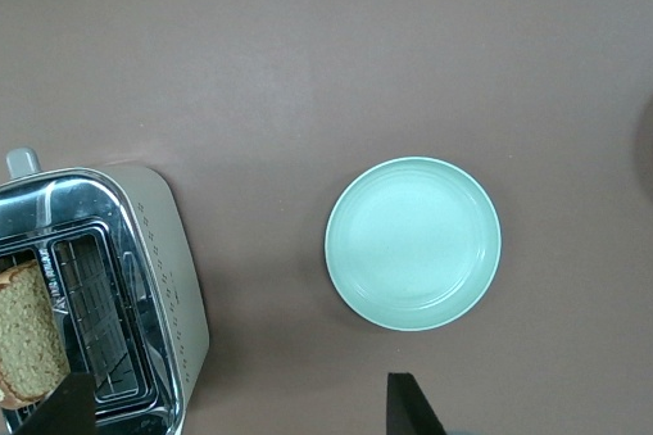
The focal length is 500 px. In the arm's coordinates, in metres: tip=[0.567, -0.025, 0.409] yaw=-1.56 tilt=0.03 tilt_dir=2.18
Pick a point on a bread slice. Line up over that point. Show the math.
Bread slice: at (19, 331)
Where the gripper would land: (272, 212)
Error right in the image ≈ -0.195 m
Error up in the image ≈ -0.064 m
Image right, in the arm's axes = (cos(yaw), sin(yaw)) = (cos(-1.56), sin(-1.56)) = (0.011, -1.000)
Image up, in the arm's axes = (-sin(yaw), cos(yaw)) = (1.000, 0.011)
Move = error right × image right + error up × image up = -0.195 × (0.011, -1.000) + (-0.064) × (1.000, 0.011) = (-0.066, 0.194) m
Target = tip + move = (0.567, -0.025) + (-0.066, 0.194) = (0.501, 0.169) m
Distance to move = √((-0.066)² + 0.194²) = 0.205 m
Lined up before the move (within 0.02 m)? 0.205 ≥ 0.02, so no
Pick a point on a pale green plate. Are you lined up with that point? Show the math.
Pale green plate: at (413, 244)
Where the gripper would land: (272, 212)
Error right in the image ≈ 0.163 m
Error up in the image ≈ -0.039 m
Image right, in the arm's axes = (cos(yaw), sin(yaw)) = (cos(-1.56), sin(-1.56)) = (0.011, -1.000)
Image up, in the arm's axes = (-sin(yaw), cos(yaw)) = (1.000, 0.011)
Move = error right × image right + error up × image up = 0.163 × (0.011, -1.000) + (-0.039) × (1.000, 0.011) = (-0.037, -0.163) m
Target = tip + move = (0.567, -0.025) + (-0.037, -0.163) = (0.530, -0.188) m
Distance to move = √((-0.037)² + (-0.163)²) = 0.167 m
Lined up (within 0.02 m)? 0.167 ≥ 0.02, so no
